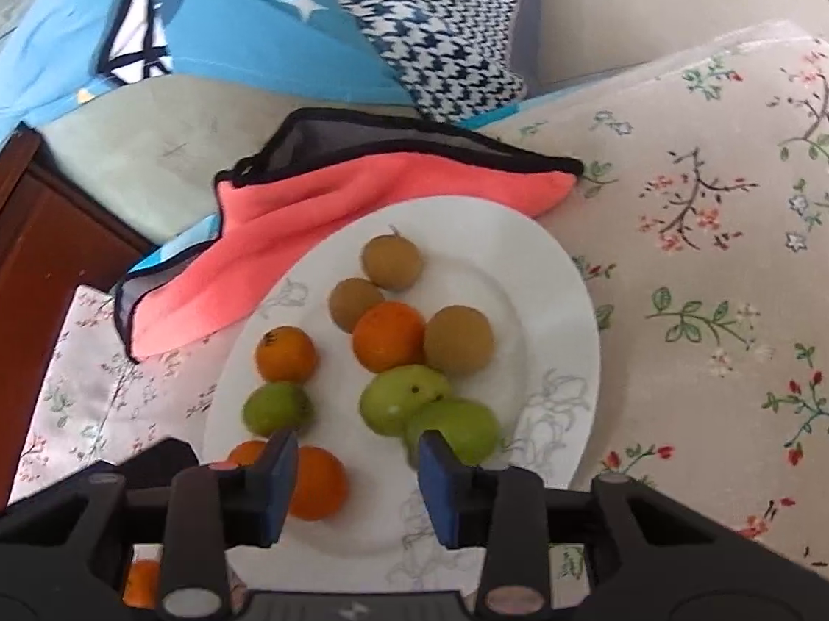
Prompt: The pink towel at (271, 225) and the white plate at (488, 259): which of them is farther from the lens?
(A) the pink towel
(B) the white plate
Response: A

